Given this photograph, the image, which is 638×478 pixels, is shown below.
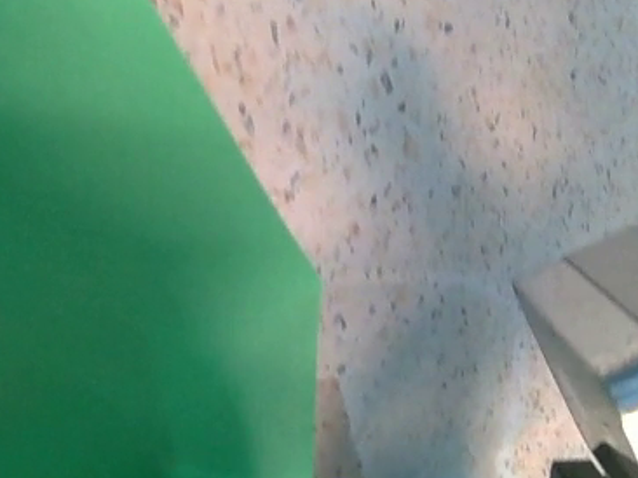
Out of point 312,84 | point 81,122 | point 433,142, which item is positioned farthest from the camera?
point 433,142

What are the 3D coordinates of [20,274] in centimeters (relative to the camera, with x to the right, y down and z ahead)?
(-3.7, 0.4, 8.1)

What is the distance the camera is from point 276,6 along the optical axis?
122 mm

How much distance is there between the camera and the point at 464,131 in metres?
0.177

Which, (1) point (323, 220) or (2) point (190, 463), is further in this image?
(1) point (323, 220)

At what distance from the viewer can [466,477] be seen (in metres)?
0.199

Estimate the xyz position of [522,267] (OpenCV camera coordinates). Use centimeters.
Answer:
(6.0, 0.9, 21.3)

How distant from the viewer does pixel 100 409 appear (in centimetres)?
8.9

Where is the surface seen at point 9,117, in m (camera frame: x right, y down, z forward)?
(-0.038, -0.015, 0.079)

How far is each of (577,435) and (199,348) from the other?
21.1 centimetres

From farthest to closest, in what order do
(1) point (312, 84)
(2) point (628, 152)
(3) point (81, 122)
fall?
1. (2) point (628, 152)
2. (1) point (312, 84)
3. (3) point (81, 122)

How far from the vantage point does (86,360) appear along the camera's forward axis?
0.087 meters

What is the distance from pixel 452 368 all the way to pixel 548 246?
0.208 feet

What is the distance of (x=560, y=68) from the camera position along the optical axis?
0.719 ft

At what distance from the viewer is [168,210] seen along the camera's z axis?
0.319 feet

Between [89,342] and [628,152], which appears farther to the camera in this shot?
[628,152]

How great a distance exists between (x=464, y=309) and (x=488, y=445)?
50 millimetres

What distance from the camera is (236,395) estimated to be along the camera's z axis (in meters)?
0.109

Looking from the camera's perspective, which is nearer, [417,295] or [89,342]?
[89,342]

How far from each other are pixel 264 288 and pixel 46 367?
41 millimetres

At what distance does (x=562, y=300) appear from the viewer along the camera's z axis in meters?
0.111

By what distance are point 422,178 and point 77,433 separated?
0.104 m
